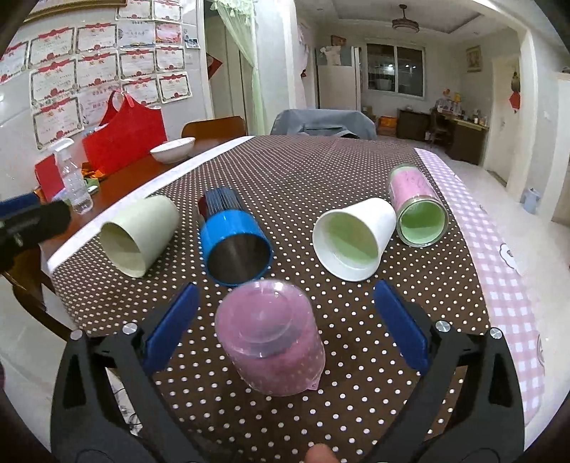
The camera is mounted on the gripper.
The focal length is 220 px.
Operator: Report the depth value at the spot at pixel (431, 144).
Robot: Estimated at 353.0 cm.
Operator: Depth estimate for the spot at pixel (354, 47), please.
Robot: The camera is 267.5 cm from the spot at pixel (354, 47).
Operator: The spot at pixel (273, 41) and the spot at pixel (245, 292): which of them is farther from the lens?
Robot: The spot at pixel (273, 41), by depth.
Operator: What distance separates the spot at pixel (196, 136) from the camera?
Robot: 108.9 cm from the camera.
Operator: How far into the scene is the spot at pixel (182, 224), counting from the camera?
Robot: 31.8 cm from the camera.
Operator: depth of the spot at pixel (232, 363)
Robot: Estimated at 14.3 cm.
